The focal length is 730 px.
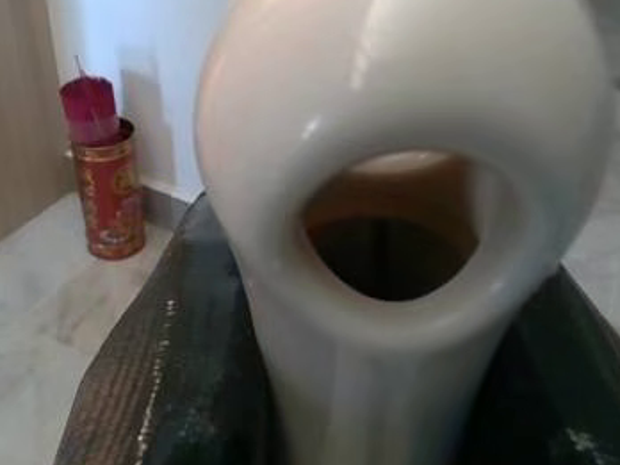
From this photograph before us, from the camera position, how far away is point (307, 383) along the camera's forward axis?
64 mm

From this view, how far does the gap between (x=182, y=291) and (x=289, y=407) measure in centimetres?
1.5

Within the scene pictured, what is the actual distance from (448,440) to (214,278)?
0.089 feet

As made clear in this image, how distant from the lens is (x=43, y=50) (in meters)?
1.182

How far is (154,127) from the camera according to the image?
119.3cm

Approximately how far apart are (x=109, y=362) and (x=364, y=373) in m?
0.023

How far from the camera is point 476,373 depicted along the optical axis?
6.5cm

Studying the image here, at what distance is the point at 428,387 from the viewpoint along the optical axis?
0.063 metres

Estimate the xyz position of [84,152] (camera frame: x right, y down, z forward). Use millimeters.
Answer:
(-347, -124, 1096)

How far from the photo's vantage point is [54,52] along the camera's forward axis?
1.205 metres

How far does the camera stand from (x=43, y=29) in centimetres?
116.5

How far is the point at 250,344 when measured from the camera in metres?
0.068

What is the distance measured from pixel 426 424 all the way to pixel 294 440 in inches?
0.50

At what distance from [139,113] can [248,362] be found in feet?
3.863

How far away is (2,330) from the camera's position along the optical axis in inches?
42.89

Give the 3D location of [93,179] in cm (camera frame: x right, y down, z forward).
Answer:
(-33.9, -8.5, 112.2)

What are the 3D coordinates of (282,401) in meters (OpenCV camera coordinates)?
(-0.003, 0.015, 0.068)
